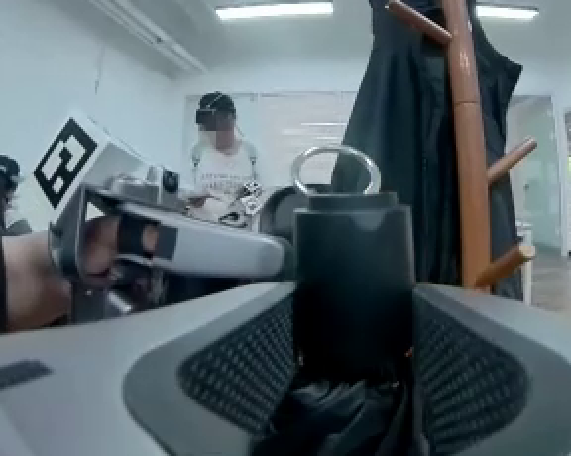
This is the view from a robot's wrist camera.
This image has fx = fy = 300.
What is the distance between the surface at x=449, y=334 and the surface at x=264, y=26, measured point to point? Roughly 180.4 inches in a straight line.
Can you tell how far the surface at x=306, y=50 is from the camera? Somewhere near 140.0 inches.
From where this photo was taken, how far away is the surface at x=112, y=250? About 7.7 inches from the camera.
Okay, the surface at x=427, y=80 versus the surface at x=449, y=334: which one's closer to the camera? That would be the surface at x=449, y=334.
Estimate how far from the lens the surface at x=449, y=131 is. Around 11.5 inches.
